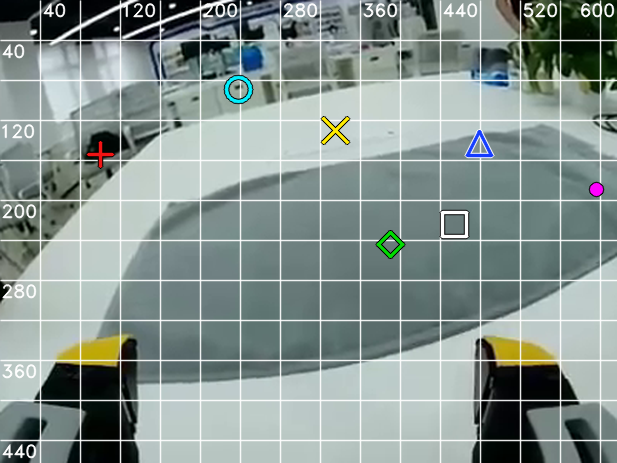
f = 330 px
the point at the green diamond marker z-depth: 32 cm.
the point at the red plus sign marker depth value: 220 cm.
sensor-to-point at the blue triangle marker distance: 48 cm.
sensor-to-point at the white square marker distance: 32 cm.
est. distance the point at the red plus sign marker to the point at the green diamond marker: 266 cm.
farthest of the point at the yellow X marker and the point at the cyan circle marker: The point at the cyan circle marker.
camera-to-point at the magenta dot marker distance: 30 cm.
